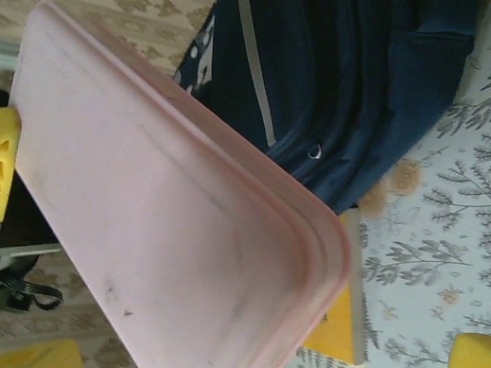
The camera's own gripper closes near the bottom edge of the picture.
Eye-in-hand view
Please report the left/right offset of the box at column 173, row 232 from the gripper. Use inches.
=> left 1.1 inches
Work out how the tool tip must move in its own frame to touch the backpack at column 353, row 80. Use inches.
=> right 2.5 inches, up 1.8 inches, forward 7.7 inches
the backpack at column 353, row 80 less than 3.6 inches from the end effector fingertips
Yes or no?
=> no
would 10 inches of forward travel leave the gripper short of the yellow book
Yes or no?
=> no
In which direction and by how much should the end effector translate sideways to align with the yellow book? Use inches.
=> right 2.9 inches
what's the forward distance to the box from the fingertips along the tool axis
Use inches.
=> 1.4 inches
